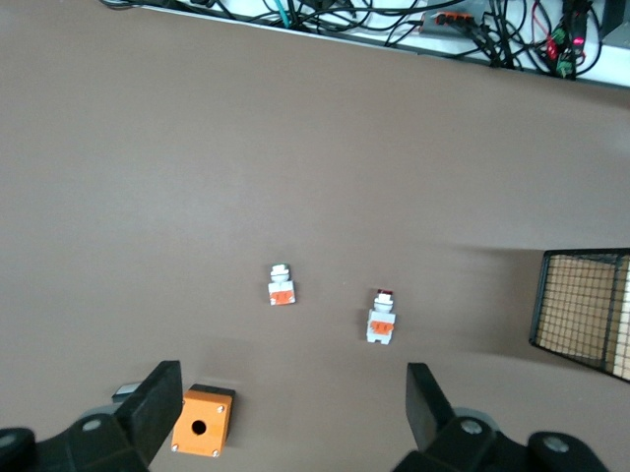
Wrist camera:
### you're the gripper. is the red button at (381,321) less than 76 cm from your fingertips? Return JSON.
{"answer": true}

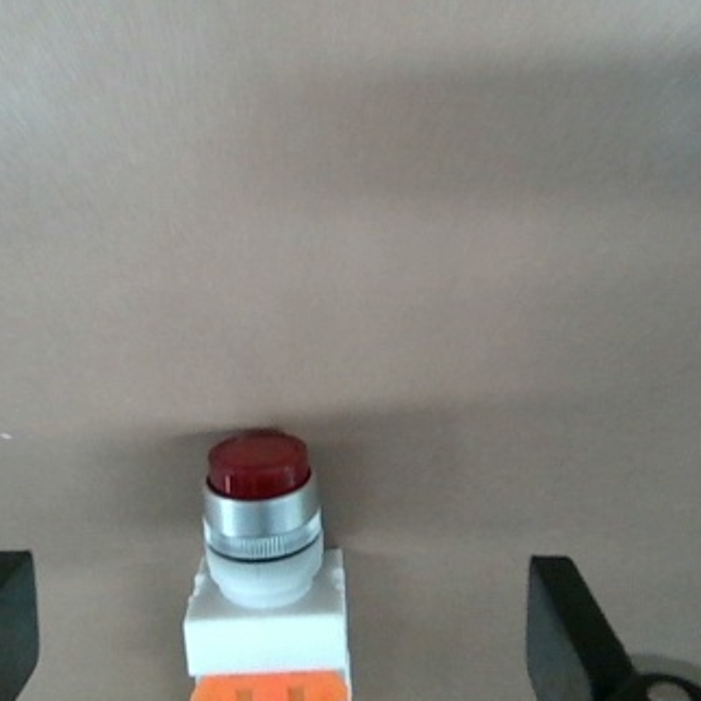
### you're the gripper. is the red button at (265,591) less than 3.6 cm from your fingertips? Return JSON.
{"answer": true}

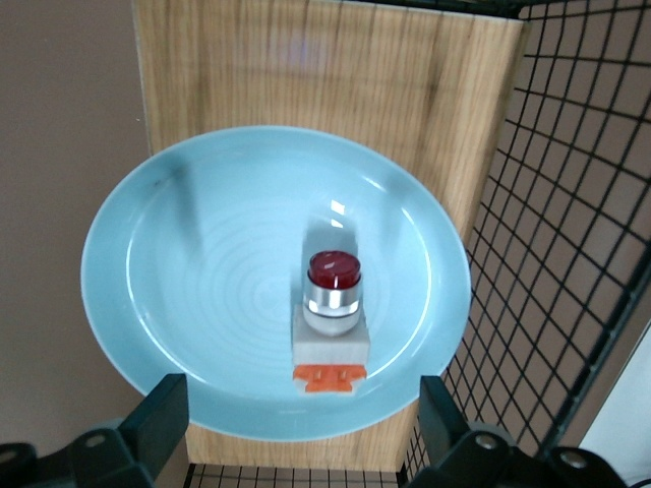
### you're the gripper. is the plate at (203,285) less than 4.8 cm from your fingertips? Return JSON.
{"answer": false}

